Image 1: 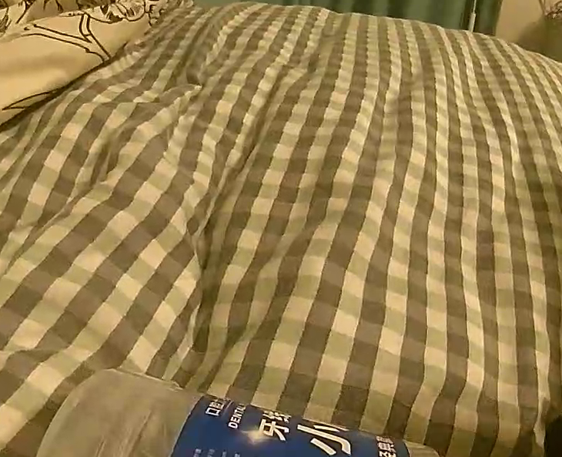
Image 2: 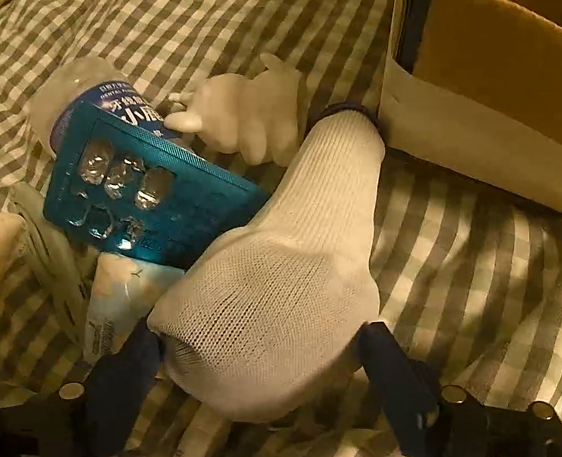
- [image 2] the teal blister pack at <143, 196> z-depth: 12.9 cm
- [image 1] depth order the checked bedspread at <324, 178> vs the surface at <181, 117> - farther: The surface at <181, 117>
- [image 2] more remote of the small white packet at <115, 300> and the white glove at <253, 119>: The white glove
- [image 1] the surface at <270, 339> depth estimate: 16.9 cm
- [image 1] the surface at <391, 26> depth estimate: 45.7 cm
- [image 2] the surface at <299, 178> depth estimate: 12.5 cm
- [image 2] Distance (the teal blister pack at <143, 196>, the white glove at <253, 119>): 6.2 cm
